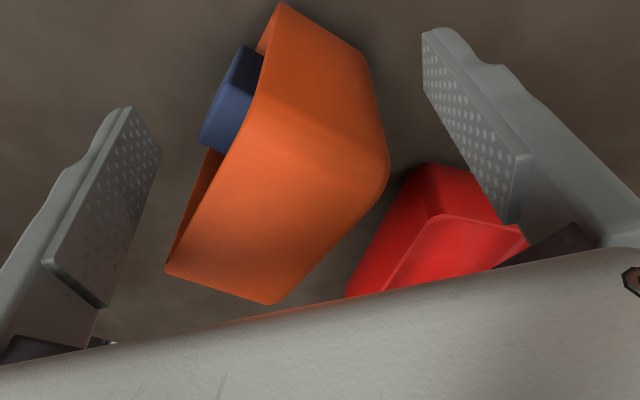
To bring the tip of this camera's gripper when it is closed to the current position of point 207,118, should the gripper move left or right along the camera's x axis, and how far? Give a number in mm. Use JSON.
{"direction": "left", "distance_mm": 29}

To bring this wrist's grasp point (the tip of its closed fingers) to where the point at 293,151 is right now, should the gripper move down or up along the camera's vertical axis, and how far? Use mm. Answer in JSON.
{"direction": "down", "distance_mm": 26}

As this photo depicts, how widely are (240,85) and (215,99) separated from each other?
16 millimetres

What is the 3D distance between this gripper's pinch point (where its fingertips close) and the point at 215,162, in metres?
0.06

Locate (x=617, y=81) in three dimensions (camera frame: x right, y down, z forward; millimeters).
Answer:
(141, -56, 181)

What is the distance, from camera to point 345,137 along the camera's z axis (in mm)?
102

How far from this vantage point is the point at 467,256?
0.862 ft

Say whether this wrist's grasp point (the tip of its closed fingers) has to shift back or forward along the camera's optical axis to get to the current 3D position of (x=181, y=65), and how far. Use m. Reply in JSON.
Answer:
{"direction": "forward", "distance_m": 0.035}

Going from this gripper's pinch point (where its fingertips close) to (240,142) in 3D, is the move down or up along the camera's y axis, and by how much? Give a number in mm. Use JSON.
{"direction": "down", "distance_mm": 24}

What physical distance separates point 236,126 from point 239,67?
0.02 meters

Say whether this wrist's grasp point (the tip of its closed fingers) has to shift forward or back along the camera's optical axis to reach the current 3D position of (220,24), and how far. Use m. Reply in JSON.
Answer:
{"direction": "forward", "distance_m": 0.023}

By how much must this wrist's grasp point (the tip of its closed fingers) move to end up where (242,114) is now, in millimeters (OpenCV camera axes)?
(-15, 6, 4)

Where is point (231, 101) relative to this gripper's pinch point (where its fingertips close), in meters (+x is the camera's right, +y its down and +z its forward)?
(-0.018, 0.002, 0.000)

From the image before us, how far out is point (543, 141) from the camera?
0.08 m

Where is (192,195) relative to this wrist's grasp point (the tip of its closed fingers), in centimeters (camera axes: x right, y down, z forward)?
(-4.0, 3.6, 2.2)

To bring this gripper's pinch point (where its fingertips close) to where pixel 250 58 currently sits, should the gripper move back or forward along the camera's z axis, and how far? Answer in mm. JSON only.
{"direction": "forward", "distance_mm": 19}

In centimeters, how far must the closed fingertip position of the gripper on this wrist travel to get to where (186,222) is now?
6.2

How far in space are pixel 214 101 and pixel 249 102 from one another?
19 mm

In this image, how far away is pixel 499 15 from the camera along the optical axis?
16.1 cm

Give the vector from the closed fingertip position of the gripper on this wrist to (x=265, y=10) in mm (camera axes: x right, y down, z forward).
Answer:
(-9, -41, 19)
